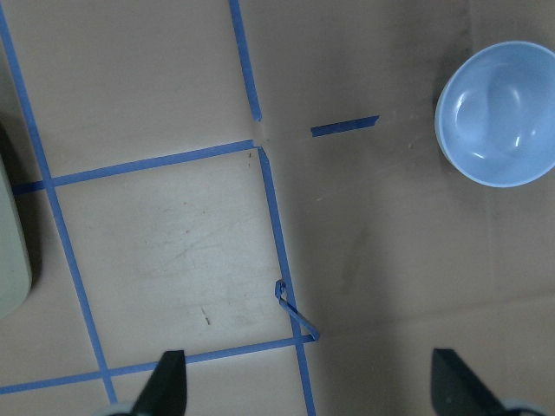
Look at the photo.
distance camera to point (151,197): 0.45 m
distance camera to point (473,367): 0.49 m
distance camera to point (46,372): 0.49 m
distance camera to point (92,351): 0.48 m
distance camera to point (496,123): 0.43 m
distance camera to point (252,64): 0.42 m
